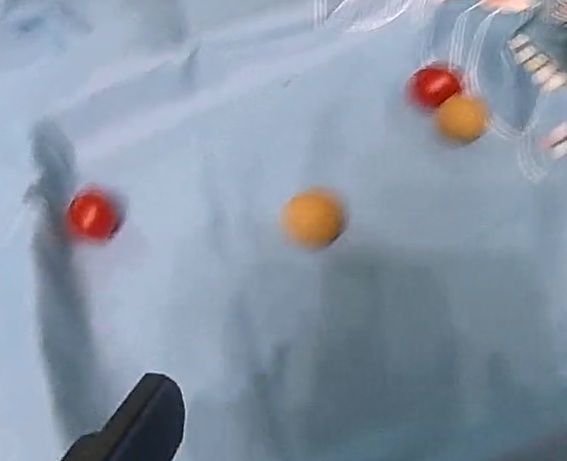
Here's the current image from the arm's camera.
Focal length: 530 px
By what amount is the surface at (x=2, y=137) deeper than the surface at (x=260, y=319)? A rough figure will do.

7cm

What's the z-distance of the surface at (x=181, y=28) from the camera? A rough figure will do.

34cm

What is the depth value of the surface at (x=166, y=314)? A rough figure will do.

24cm

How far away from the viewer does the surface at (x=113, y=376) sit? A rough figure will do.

22cm

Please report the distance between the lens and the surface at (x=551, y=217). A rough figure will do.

22cm

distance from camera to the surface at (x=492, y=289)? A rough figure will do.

21cm

